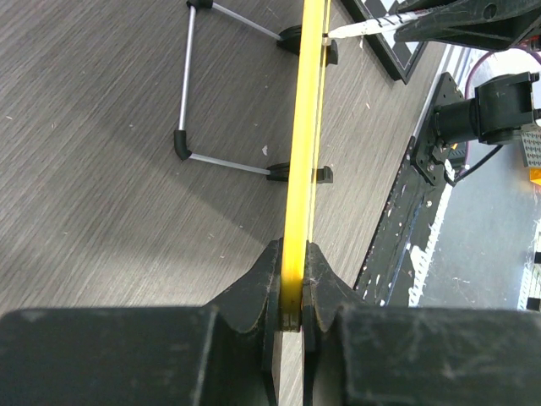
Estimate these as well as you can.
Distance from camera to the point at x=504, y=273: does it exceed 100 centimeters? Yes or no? no
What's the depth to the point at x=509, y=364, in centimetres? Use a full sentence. From the lens, the point at x=509, y=364 is about 3.0 centimeters away.
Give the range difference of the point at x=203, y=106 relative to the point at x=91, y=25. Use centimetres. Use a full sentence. The difference in camera distance, the point at x=203, y=106 minus the point at x=91, y=25, is 5.0 centimeters.
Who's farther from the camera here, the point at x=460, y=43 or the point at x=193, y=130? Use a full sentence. Of the point at x=460, y=43 and the point at x=193, y=130, the camera is farther from the point at x=193, y=130.
